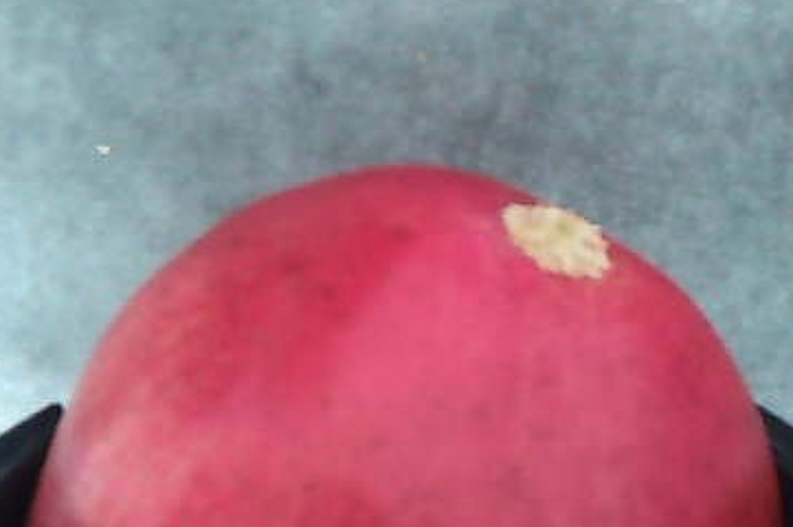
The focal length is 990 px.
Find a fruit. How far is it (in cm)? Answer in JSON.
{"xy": [409, 457], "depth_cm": 7.8}
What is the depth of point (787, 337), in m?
0.137
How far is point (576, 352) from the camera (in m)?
0.085
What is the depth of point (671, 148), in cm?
13.6
